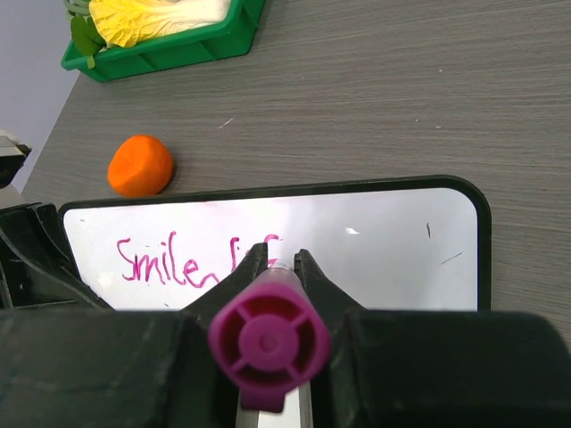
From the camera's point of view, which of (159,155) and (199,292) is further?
(159,155)

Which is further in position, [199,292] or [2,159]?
[2,159]

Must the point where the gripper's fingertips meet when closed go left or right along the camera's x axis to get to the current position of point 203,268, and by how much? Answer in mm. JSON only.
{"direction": "left", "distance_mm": 52}

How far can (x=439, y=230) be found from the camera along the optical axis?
16.6 centimetres

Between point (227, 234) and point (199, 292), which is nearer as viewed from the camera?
point (227, 234)

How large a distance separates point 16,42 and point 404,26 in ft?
2.201

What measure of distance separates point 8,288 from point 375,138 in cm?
34.1

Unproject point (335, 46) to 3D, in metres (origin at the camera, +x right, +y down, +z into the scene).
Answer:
(0.058, -0.197, 0.409)

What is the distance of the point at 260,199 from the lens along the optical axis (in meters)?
0.198

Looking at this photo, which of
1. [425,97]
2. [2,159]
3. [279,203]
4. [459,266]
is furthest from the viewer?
[425,97]

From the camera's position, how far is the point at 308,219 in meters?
0.190

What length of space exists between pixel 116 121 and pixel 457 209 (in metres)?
0.552

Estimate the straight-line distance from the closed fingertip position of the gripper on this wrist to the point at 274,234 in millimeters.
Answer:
52

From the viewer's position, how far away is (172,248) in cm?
23.5

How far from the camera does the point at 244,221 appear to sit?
206mm

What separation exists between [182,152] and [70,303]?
24.3 cm

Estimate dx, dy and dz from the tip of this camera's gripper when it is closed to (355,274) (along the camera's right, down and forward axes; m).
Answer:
(0.040, 0.015, 0.039)

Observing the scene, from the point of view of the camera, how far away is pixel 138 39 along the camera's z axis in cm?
47.9

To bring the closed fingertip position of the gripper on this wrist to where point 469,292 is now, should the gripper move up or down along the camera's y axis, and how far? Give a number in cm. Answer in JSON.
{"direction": "down", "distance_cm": 2.0}

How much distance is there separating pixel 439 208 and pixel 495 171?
0.164 meters

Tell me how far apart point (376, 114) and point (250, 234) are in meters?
0.217

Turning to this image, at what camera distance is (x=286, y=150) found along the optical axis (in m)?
0.389

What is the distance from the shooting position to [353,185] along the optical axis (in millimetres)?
175

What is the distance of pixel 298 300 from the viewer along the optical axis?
0.051 metres

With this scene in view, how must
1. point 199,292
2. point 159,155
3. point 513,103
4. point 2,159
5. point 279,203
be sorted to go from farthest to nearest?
point 159,155, point 513,103, point 2,159, point 199,292, point 279,203

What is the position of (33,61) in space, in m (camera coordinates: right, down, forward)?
(-0.475, -0.284, 0.648)

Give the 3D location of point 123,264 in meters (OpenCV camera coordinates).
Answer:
(-0.122, 0.038, 0.260)
